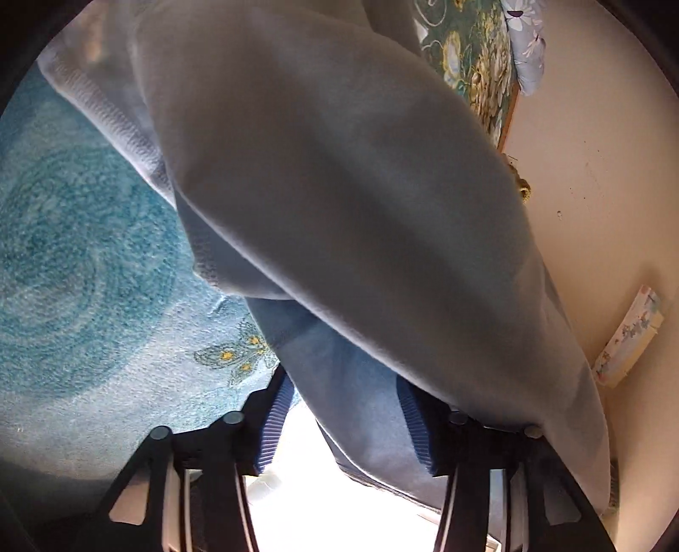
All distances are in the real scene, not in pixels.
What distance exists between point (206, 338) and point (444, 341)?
0.166 meters

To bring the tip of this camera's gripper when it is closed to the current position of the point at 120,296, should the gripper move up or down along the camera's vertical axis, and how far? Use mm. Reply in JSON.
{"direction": "up", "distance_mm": 36}

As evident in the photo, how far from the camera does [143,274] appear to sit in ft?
0.362

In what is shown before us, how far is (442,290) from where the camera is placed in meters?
0.070

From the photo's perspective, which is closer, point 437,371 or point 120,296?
point 437,371

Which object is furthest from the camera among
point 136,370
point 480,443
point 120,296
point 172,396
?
point 172,396

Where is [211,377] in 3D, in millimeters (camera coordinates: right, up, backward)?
(-114, -67, -198)

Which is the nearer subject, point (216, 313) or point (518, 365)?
point (518, 365)

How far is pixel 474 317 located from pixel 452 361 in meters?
0.015

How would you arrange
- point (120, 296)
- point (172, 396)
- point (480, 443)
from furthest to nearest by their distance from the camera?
point (172, 396) → point (120, 296) → point (480, 443)

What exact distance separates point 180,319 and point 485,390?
16.8 centimetres

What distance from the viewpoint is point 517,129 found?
128.5 centimetres

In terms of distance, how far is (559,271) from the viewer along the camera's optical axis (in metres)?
1.477

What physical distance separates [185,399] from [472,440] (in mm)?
215

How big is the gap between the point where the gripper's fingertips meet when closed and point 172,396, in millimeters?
149

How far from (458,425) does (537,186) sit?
2087mm

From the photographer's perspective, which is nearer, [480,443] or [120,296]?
[480,443]

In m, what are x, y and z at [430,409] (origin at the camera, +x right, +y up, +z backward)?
(0.028, -0.036, -0.077)

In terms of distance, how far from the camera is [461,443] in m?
0.062

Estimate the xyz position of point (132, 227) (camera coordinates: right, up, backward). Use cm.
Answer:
(-10.3, 3.5, -9.3)

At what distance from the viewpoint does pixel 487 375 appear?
0.223 ft

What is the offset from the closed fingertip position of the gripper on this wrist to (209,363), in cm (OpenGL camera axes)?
(-10.8, -1.7, -5.7)

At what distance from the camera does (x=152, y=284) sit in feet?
0.386

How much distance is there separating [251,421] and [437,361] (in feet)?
0.189

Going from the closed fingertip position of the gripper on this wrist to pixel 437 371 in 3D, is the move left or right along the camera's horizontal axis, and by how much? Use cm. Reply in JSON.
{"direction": "right", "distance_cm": 2.7}

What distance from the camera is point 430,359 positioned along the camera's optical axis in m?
0.069

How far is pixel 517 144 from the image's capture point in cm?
134.1
